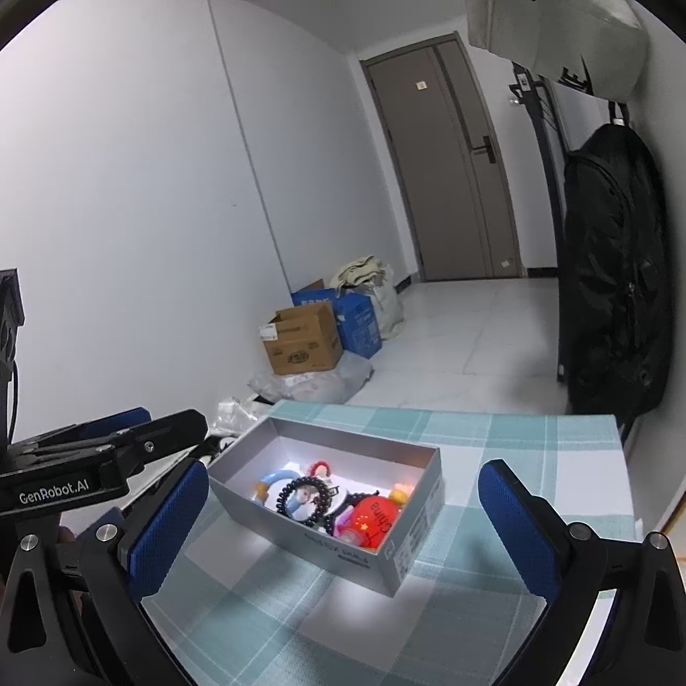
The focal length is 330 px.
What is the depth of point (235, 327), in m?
1.23
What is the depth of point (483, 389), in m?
1.09
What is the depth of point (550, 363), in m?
1.10
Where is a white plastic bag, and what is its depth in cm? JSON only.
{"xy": [334, 387], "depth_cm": 120.4}
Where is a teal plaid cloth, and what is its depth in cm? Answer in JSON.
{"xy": [246, 613], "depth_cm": 18.5}
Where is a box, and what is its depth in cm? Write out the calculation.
Position in the image: (302, 339)
Edge pixels: (265, 348), (337, 332)
Size in the image = √((337 − 265)² + (348 − 332)²) = 74 px
True size ≈ 29.0 cm
Depth = focal length × true size ÷ size in the image = 330 × 29.0 ÷ 74 = 129.3 cm
